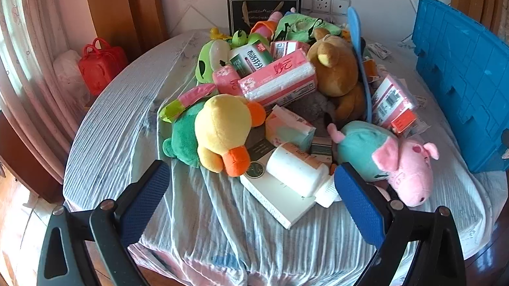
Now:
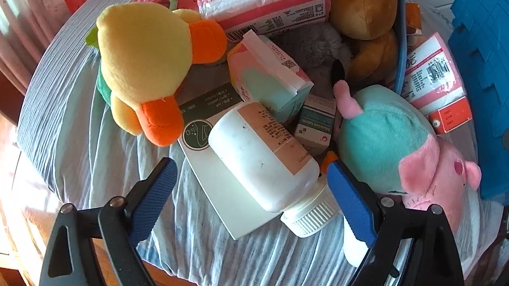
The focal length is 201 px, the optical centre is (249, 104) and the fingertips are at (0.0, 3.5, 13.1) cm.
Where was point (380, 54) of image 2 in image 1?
[352, 101]
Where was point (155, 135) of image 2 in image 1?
[237, 167]
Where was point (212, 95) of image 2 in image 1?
[256, 147]
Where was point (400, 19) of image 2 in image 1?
[362, 75]
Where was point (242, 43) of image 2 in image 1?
[273, 113]
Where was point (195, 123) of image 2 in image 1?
[251, 163]
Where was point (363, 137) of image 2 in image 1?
[348, 148]
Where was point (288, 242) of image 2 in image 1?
[322, 227]
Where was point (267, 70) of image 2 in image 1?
[289, 125]
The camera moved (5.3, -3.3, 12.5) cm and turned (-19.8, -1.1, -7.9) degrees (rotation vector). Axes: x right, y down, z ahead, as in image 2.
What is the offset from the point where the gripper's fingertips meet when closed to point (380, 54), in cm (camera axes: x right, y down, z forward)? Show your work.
In image 1: (352, 101)
Lens distortion: too large to triangulate
Estimated depth ~ 18.2 cm
Right of the camera ~ 14.4 cm
Down from the camera ~ -5.6 cm
Offset = (right, down, depth) - fingertips = (14.4, -5.6, 18.2) - (0.0, 3.5, 13.1) = (14.4, -9.1, 5.1) cm
Between the fingers? no
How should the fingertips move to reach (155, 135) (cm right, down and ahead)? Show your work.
In image 1: (237, 167)
Lens distortion: too large to triangulate
Estimated depth ~ 13.6 cm
Right of the camera ~ -7.0 cm
Down from the camera ~ 2.2 cm
Offset = (right, down, depth) - fingertips = (-7.0, 2.2, 13.6) - (0.0, 3.5, 13.1) = (-7.0, -1.3, 0.5) cm
Between the fingers? no
